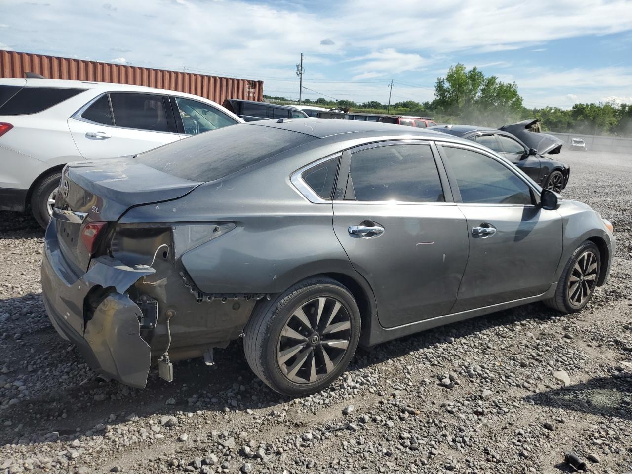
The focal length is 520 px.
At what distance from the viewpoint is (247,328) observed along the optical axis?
2.95m

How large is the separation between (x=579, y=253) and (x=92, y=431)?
415 centimetres

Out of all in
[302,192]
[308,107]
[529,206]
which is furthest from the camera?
[308,107]

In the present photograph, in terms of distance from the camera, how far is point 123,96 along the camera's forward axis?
659 centimetres

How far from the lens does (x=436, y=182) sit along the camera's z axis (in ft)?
12.2

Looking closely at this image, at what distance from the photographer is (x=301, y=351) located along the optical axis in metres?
3.08

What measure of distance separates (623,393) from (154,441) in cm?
309

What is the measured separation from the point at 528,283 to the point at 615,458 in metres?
1.63

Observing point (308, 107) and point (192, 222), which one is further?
point (308, 107)

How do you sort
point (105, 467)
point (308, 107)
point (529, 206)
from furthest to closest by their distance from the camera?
point (308, 107) > point (529, 206) > point (105, 467)

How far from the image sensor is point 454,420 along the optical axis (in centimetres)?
312

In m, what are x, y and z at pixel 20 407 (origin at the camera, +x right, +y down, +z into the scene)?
(-1.65, 0.95, 2.89)

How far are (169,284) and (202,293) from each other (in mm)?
178

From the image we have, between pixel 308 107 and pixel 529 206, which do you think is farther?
pixel 308 107

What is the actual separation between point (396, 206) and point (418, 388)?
1.23m

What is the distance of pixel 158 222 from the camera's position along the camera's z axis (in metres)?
2.61

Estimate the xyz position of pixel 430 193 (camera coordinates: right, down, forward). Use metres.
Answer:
(0.81, -0.31, 3.66)

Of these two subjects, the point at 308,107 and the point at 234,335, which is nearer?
the point at 234,335

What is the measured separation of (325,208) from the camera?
3.09m

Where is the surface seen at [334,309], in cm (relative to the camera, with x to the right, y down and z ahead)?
(11, 44, 311)

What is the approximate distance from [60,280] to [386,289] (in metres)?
1.95

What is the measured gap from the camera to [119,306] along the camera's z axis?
2.53 metres

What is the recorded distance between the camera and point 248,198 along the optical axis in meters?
2.86
